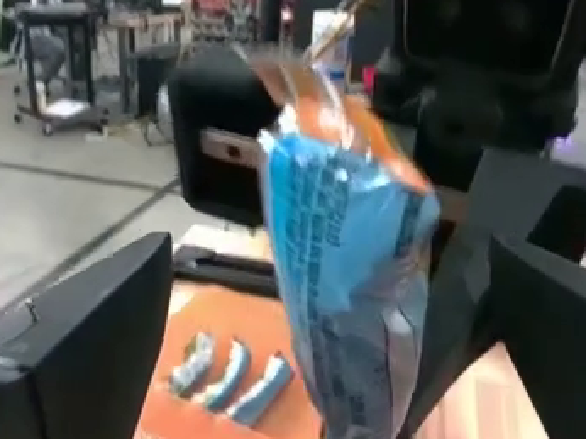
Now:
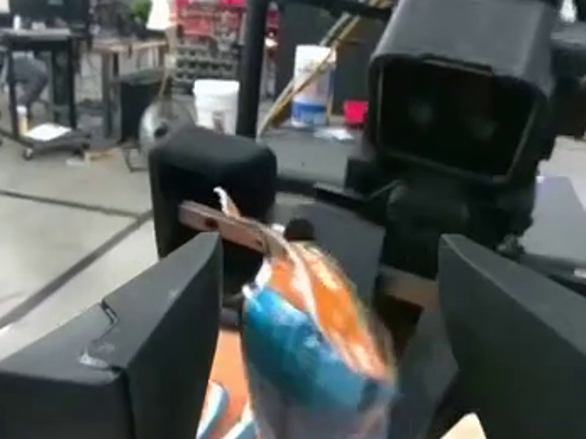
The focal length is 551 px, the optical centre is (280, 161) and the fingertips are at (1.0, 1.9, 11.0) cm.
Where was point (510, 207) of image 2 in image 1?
[551, 108]
